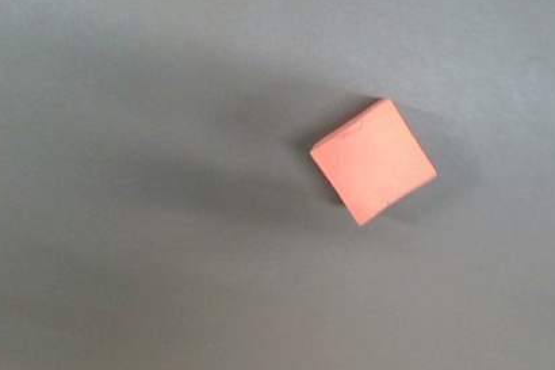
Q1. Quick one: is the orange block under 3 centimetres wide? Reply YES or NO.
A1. NO

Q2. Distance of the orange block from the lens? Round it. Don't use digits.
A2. thirty-five centimetres

